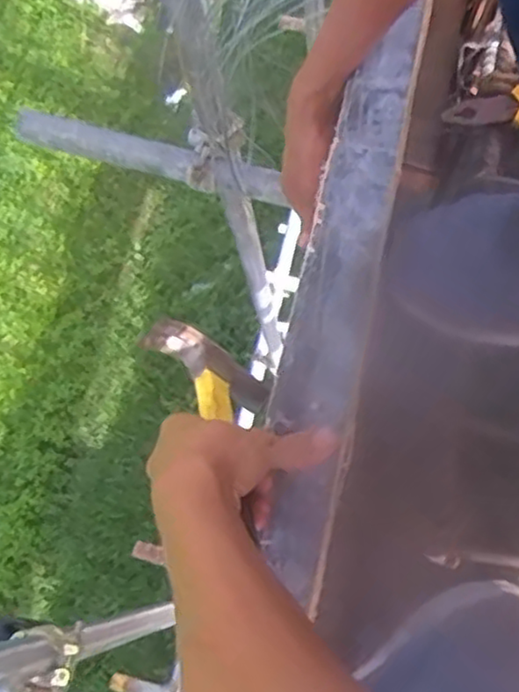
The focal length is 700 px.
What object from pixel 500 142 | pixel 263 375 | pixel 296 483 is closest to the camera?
pixel 296 483

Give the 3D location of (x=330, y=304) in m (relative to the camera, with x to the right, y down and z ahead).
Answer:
(0.048, -0.028, 0.475)

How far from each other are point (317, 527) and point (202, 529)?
0.16 metres

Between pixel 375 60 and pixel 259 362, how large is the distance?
204.3cm

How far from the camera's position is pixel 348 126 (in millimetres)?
523

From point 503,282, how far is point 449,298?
0.140ft

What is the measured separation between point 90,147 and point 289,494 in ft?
2.55

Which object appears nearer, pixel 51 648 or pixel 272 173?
pixel 51 648

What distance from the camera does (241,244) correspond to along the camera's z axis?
1.36m

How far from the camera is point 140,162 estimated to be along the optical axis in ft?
3.41

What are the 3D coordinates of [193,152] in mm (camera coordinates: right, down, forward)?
(-99, -292, 1044)

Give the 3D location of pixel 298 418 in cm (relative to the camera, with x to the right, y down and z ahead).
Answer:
(2.5, 4.7, 45.9)

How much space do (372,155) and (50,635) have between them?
2.318 ft

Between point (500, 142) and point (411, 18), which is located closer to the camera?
point (411, 18)

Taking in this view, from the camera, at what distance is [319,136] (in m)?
0.57

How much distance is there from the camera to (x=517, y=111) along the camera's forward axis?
23.06 inches

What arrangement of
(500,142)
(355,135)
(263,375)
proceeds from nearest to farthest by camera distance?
(355,135) < (500,142) < (263,375)

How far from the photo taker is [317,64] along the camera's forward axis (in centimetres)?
52.1

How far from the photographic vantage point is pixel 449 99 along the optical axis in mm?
818

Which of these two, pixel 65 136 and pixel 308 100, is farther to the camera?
pixel 65 136

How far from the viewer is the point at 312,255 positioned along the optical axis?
486 mm

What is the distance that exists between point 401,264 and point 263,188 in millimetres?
516

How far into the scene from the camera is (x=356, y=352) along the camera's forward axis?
466 millimetres
